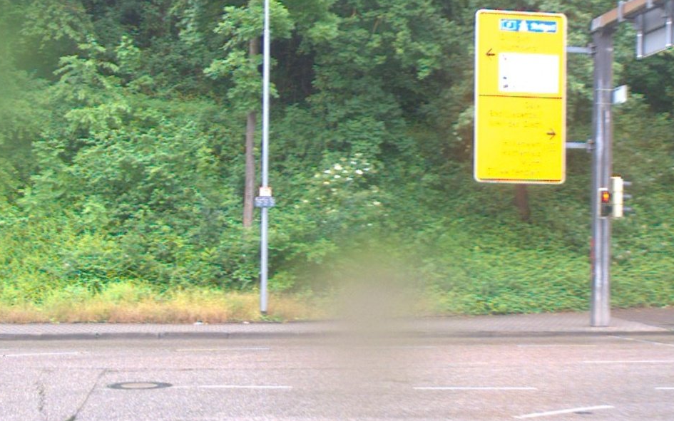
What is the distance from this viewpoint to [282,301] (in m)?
26.6

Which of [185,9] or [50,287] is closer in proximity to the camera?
[50,287]

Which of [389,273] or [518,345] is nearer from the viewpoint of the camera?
[518,345]

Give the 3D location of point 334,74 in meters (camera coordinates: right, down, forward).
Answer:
(-0.07, -3.70, 33.05)

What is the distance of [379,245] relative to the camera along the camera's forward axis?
29.0 metres

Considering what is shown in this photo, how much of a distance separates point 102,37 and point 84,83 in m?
6.76

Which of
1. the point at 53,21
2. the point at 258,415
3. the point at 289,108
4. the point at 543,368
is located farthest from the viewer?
the point at 53,21

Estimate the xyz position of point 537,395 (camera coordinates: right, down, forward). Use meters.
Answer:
(2.29, 2.02, 13.04)

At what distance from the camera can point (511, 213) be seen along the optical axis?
32.0m

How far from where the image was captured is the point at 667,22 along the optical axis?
22837 millimetres

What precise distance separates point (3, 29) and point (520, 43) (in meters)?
18.7

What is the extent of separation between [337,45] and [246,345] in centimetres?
1164

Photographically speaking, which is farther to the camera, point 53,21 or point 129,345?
point 53,21

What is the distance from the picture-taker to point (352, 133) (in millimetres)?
30734

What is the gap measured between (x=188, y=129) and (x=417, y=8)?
676 cm

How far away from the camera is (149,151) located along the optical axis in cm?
2975

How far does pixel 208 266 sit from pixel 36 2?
1214 centimetres

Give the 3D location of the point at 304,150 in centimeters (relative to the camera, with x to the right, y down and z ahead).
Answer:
(-89, -160, 3256)

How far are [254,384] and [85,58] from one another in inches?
1000

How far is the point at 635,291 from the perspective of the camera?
29.4m

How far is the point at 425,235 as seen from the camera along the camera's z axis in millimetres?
28886

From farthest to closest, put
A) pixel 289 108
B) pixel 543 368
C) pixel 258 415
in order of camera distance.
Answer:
1. pixel 289 108
2. pixel 543 368
3. pixel 258 415

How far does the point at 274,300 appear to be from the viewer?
84.5 ft
